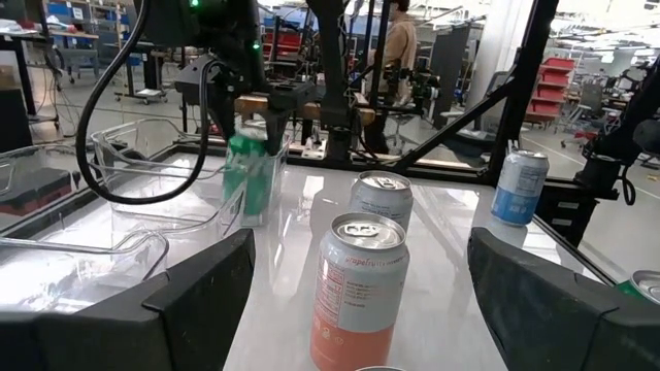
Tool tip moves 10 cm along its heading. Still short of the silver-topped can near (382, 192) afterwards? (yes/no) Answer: Yes
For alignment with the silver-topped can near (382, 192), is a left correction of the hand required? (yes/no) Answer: No
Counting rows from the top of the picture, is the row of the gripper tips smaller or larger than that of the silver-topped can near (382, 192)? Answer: Larger
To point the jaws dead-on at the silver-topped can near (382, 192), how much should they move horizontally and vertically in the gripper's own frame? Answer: Right: 3.7 cm, down: 5.8 cm
